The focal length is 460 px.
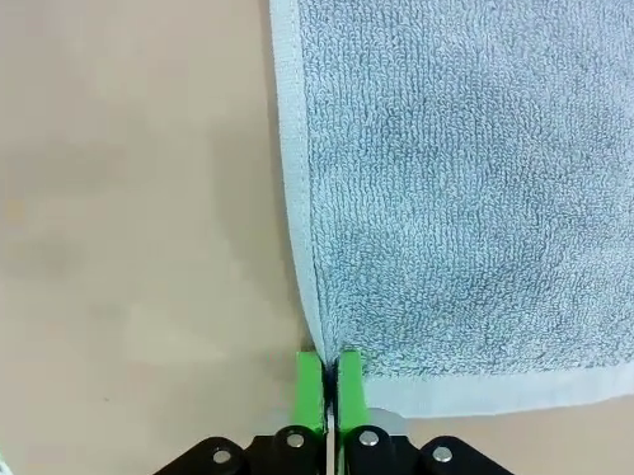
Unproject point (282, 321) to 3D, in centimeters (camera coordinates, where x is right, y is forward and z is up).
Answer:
(-1.1, 14.8, -2.7)

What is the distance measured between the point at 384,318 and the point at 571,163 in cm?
7.9

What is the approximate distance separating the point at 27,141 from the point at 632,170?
19.8cm

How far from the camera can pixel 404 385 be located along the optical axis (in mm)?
155

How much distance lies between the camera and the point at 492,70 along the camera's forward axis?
119 millimetres

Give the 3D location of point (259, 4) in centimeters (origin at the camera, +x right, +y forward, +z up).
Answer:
(-1.5, 11.4, 6.4)

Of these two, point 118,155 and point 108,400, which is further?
point 108,400

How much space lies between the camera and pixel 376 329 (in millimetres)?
149

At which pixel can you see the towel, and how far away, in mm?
(501, 172), 130 mm

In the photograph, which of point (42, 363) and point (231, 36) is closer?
point (231, 36)

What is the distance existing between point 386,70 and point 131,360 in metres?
0.130

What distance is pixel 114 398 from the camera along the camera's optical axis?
0.161 m

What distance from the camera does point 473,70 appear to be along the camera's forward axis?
0.120 meters

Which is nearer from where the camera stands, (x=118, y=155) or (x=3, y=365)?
(x=118, y=155)

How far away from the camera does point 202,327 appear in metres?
0.149

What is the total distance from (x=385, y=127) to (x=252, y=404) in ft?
0.353

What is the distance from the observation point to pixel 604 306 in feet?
0.479

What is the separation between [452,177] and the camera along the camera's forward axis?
130 mm
